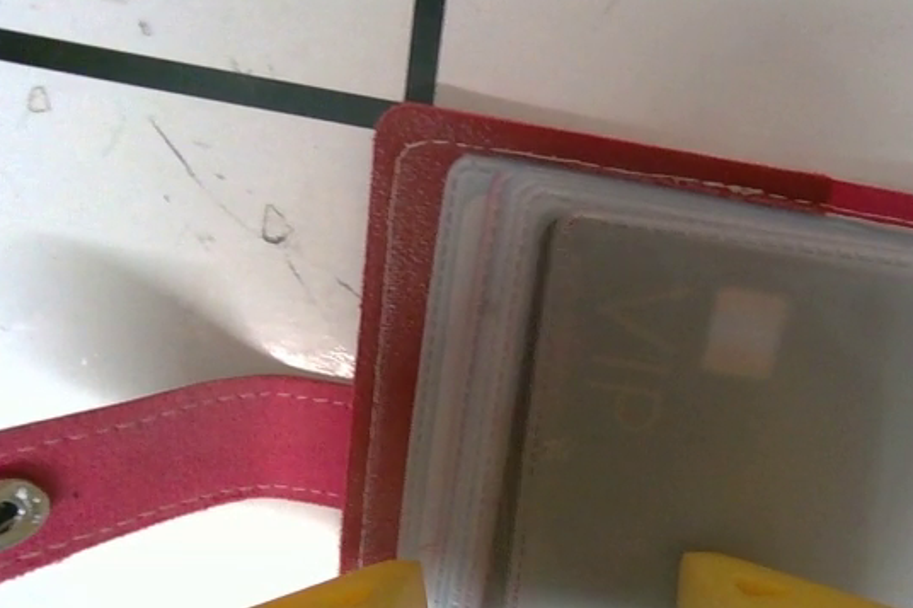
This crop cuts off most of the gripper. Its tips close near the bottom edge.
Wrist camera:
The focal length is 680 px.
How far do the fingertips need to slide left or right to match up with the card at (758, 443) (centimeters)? right by 2.6 centimeters
